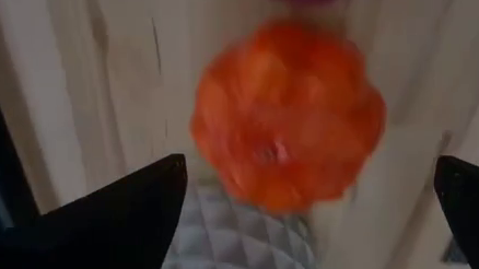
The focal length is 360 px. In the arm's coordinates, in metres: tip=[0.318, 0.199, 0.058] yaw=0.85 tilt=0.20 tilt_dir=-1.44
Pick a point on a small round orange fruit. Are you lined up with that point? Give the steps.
Small round orange fruit: pixel (287, 115)
Spot straight below the gripper: (322, 143)
Offset right in the picture: about -0.013 m
Offset up in the picture: about 0.010 m
Picture right, in the arm's axes = (cos(yaw), sin(yaw)) = (cos(0.85), sin(0.85)) = (0.660, 0.751)
Picture up, in the arm's axes = (-sin(yaw), cos(yaw)) = (-0.751, 0.660)
Move = offset right * picture right + offset up * picture up = -0.013 * (0.660, 0.751) + 0.010 * (-0.751, 0.660) = (-0.016, -0.003) m
New position = tip + move = (0.318, 0.199) + (-0.016, -0.003) = (0.302, 0.196) m
Length of the move = sqrt((-0.016)^2 + (-0.003)^2) = 0.016 m
Lined up (within 0.02 m)? 0.016 < 0.02, so yes
